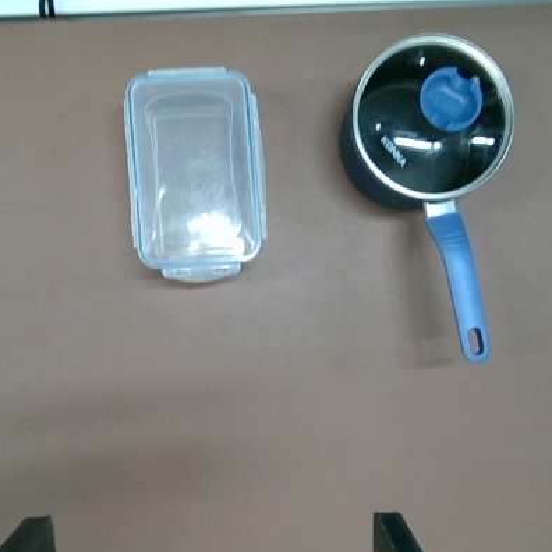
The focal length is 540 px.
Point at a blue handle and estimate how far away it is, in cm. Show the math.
Pixel: (450, 99)
Edge pixels: (451, 66), (451, 131)
Size in pixels = 131 - 66 = 65 px
True size ≈ 6.7 cm
Distance = focal length * true size / size in pixels = 540 * 6.7 / 65 = 55.7 cm
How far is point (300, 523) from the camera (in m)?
0.645
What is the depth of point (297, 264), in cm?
63.7
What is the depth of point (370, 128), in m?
0.569
